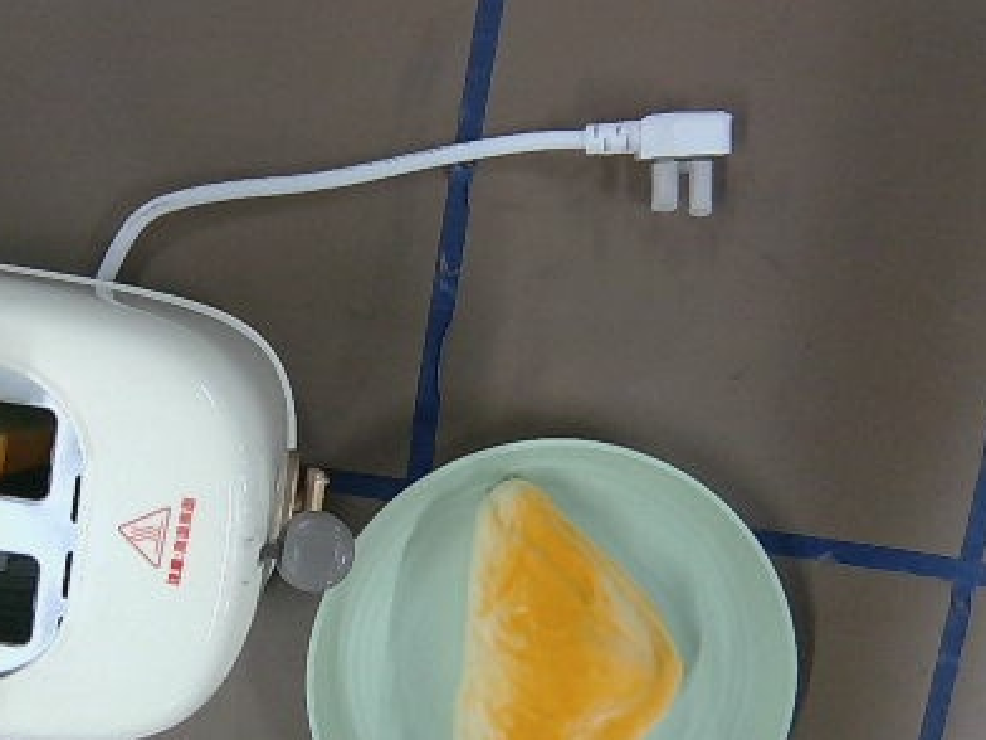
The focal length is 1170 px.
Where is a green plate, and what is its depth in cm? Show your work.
Pixel: (388, 630)
Edge pixels: (308, 677), (796, 677)
Apparent size = 796 - 308 = 488 px
True size ~ 19.6 cm
Depth = focal length * true size / apparent size = 1170 * 19.6 / 488 = 47.0 cm
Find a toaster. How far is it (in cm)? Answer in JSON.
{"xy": [69, 605], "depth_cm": 32.6}
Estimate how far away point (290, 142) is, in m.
0.462
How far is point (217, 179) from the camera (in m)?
0.463
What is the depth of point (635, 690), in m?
0.451
